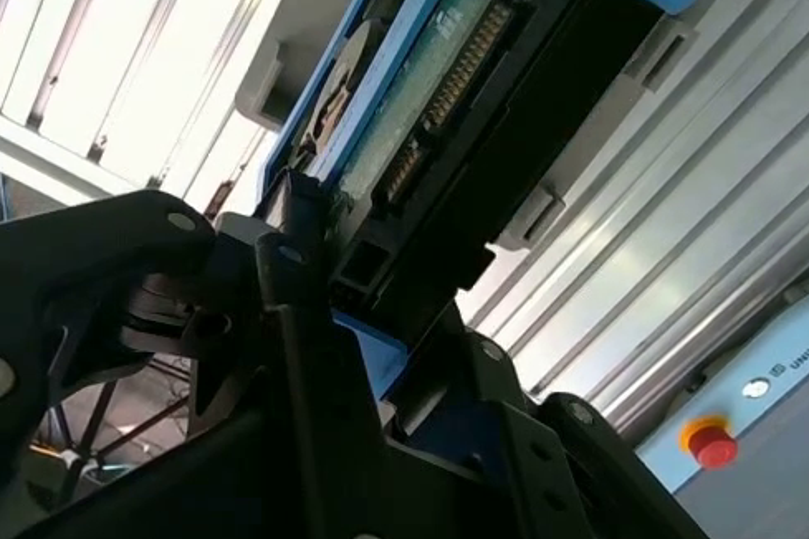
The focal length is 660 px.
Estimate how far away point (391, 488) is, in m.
0.08
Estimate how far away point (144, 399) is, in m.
1.58
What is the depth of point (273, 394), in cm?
8.8
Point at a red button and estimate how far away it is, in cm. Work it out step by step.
Position in the image: (713, 447)
Edge pixels: (696, 431), (729, 464)
Size in pixels = √((729 - 696)² + (464 - 431)²) = 47 px
True size ≈ 3.1 cm
Depth = focal length · true size / size in pixels = 660 · 3.1 / 47 = 43.5 cm
